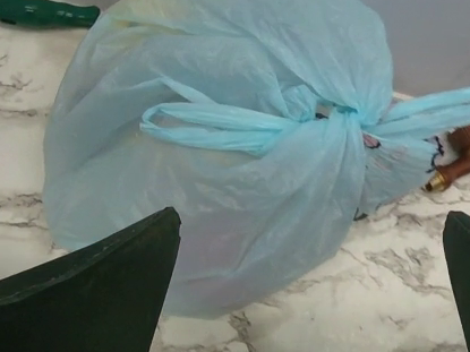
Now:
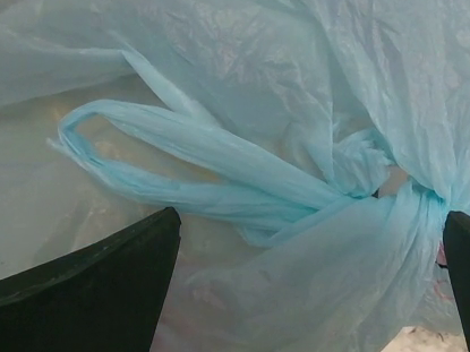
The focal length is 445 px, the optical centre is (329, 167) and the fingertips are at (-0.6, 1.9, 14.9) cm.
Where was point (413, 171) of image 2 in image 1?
[331, 97]
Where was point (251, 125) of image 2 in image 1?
[236, 97]
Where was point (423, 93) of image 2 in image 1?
[318, 53]
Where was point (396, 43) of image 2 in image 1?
[296, 33]
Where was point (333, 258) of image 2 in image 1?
[299, 151]
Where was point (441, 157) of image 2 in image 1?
[342, 85]
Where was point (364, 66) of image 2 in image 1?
[283, 49]
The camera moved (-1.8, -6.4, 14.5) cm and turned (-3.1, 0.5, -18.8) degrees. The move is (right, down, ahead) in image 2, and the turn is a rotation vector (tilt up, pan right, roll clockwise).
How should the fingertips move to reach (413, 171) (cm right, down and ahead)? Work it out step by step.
Match in image 1: (331, 97)
Lens distortion: small
Without the rotation = (331, 97) rotated by (3.1, -0.5, 18.8) degrees = (354, 76)
Disparity in y = 76 - 171 = -95 px
Pixels from centre = 76 - 167 = -91 px
Depth = (focal length · move down - pixels from centre · move ahead) / disparity = (445 · (-6.4) - (-91) · 14.5) / (-95) = (-2848 - (-1319.5)) / (-95) = -1528.5 / (-95) = 16.1 cm
Right of the camera = (x - centre x) · depth / focal length = (413 - 329) · 16.1 / 445 = 3.0 cm
Down from the camera = (y - centre y) · depth / focal length = (171 - 167) · 16.1 / 445 = 0.1 cm
From the fingertips = (right, down, depth) - fingertips = (3.0, 0.1, 16.1) - (-0.6, 1.9, 14.9) = (3.6, -1.8, 1.2) cm
Between the fingers? no
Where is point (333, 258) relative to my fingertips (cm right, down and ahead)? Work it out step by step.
Match in image 1: (299, 151)
Lens distortion: small
Without the rotation = (299, 151) rotated by (3.1, -0.5, 18.8) degrees = (306, 118)
Disparity in y = 118 - 258 = -140 px
Pixels from centre = 118 - 167 = -49 px
Depth = (focal length · move down - pixels from centre · move ahead) / disparity = (445 · (-6.4) - (-49) · 14.5) / (-140) = (-2848 - (-710.5)) / (-140) = -2137.5 / (-140) = 15.3 cm
Right of the camera = (x - centre x) · depth / focal length = (333 - 329) · 15.3 / 445 = 0.1 cm
Down from the camera = (y - centre y) · depth / focal length = (258 - 167) · 15.3 / 445 = 3.1 cm
From the fingertips = (right, down, depth) - fingertips = (0.1, 3.1, 15.3) - (-0.6, 1.9, 14.9) = (0.7, 1.2, 0.4) cm
Between the fingers? maybe
